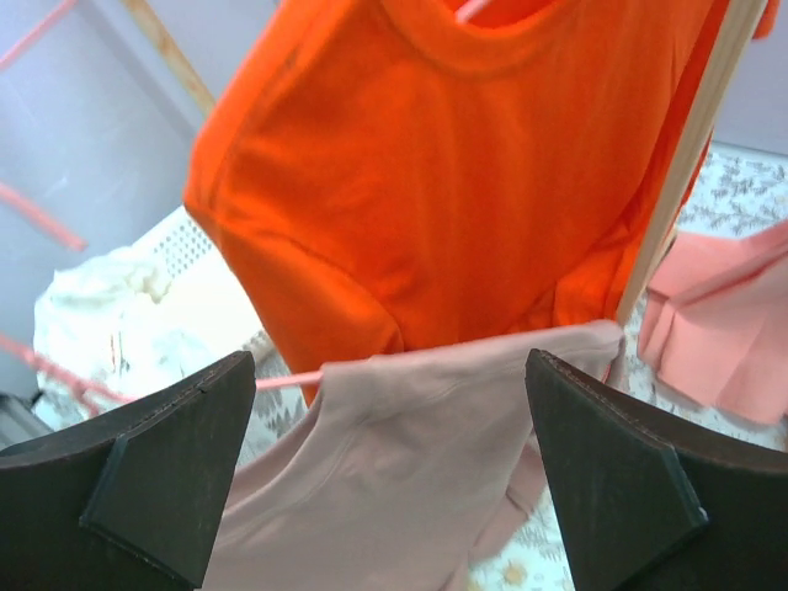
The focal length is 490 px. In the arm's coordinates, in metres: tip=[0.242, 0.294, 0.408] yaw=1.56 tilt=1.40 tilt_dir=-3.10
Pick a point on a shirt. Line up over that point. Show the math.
Shirt: at (406, 456)
Spot straight below the gripper: (453, 454)
Gap right in the image: about -0.023 m
Gap up in the image: about -0.002 m
Image right, in the arm's axes = (cos(yaw), sin(yaw)) = (cos(1.56), sin(1.56)) = (0.011, 1.000)
Image up, in the arm's axes = (-sin(yaw), cos(yaw)) = (-1.000, 0.011)
Move = gap right * image right + gap up * image up = -0.023 * (0.011, 1.000) + (-0.002) * (-1.000, 0.011) = (0.002, -0.023) m
Target = tip + move = (0.242, 0.294) + (0.002, -0.023) = (0.244, 0.271) m
Distance to move = sqrt(0.002^2 + (-0.023)^2) = 0.023 m
Already lined up (within 0.02 m)? 0.023 >= 0.02, so no
